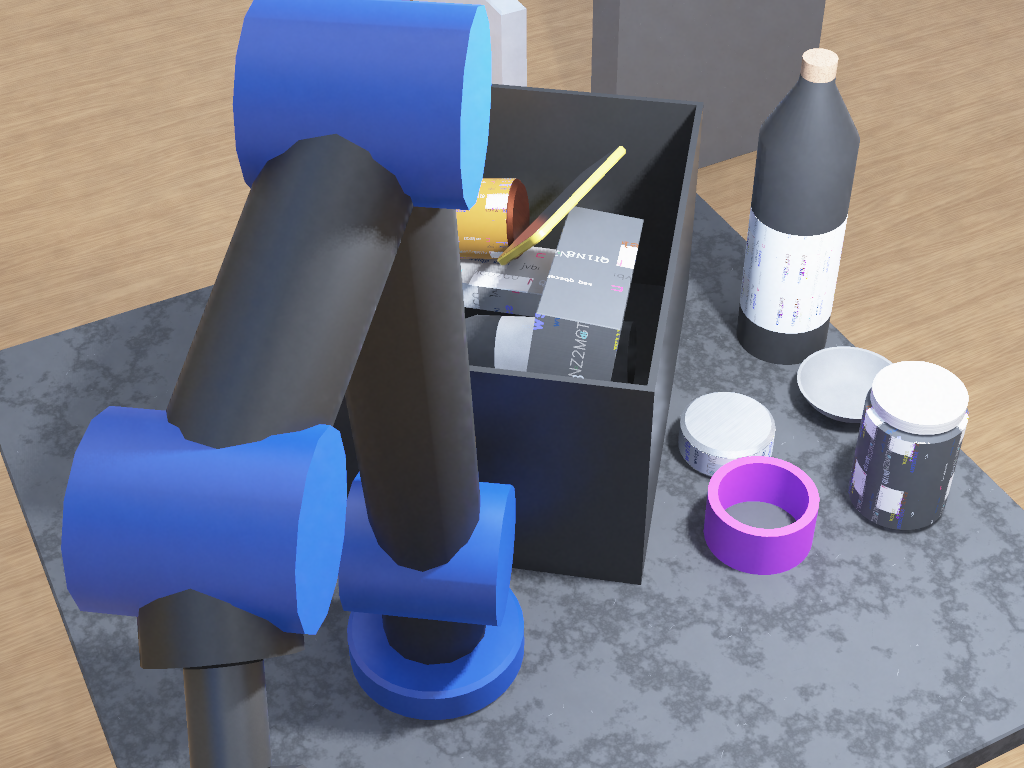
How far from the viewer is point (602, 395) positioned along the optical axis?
1138mm

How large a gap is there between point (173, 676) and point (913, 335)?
5.513 feet

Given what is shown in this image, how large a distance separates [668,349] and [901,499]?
0.23 metres

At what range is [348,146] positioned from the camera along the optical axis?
2.502 feet

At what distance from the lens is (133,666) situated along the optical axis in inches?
48.01

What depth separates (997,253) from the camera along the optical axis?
2728mm

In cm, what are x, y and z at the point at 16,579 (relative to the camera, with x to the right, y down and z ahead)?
(-71.3, 28.1, 219.8)

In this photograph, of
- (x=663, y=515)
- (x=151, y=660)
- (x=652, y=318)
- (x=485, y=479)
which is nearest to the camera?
(x=151, y=660)

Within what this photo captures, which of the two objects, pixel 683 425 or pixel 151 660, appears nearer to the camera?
pixel 151 660

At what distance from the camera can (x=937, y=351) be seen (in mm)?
2536

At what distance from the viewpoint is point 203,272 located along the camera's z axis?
2716 mm

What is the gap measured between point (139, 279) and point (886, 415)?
1.76 meters

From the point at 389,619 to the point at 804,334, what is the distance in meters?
0.52

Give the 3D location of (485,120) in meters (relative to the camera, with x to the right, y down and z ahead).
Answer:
(-0.015, -0.144, 0.837)

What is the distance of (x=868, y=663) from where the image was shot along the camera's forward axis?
3.979 feet

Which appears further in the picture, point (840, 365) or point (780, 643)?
point (840, 365)

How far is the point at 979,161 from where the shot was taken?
2.94 m

